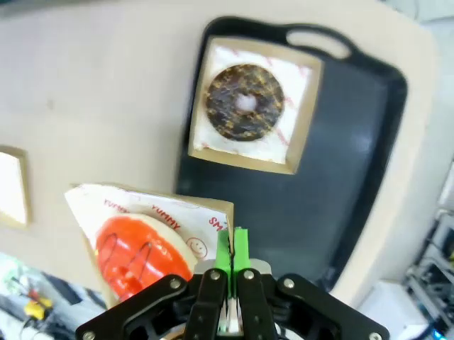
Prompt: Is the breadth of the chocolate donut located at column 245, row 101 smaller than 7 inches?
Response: yes

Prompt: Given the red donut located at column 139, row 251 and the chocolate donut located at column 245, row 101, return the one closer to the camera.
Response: red donut

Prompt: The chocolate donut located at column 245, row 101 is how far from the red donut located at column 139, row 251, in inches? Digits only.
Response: 8.0

